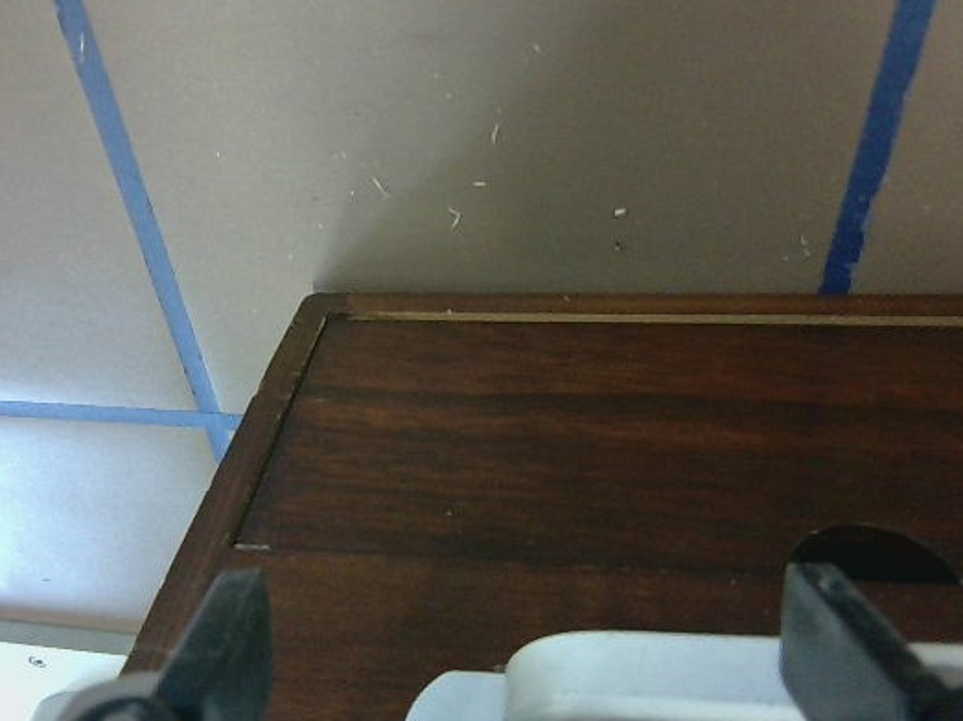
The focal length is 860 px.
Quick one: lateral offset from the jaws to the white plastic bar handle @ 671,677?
Right 2.8 centimetres.

